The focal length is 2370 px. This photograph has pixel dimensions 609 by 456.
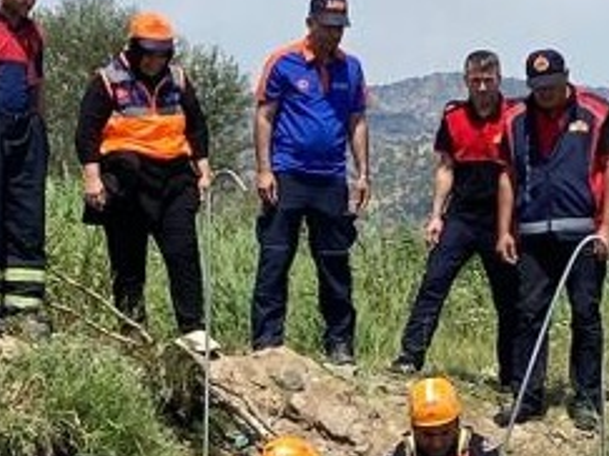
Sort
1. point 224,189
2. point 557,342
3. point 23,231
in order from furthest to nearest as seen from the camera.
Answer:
point 224,189 > point 557,342 > point 23,231

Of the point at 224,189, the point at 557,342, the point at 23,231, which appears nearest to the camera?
the point at 23,231

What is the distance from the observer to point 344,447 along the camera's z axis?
14.8 metres

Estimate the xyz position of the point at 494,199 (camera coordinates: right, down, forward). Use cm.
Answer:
(125, -19, 1557)

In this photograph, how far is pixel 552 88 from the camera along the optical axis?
1487cm

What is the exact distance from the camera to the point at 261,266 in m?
15.4

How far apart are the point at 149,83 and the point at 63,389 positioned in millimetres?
2130

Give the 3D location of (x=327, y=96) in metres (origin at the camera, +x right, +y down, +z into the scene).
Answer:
(0.14, -0.84, 15.17)

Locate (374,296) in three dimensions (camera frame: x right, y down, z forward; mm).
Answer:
(564, 553, 19004)

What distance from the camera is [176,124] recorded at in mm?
14642

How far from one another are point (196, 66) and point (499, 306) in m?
40.5

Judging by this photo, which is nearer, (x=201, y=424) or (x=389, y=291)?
(x=201, y=424)

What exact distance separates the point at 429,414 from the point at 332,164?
3018 millimetres

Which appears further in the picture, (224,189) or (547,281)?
(224,189)

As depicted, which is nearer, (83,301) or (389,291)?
(83,301)

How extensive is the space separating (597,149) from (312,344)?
3227 mm

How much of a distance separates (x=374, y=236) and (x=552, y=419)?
4.39 m

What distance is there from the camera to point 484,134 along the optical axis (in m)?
15.5

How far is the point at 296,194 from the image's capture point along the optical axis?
15111 millimetres

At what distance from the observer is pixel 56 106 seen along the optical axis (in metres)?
55.7

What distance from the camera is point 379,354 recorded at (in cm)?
1773

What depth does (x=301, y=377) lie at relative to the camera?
15.2 meters

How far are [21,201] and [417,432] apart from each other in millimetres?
3114
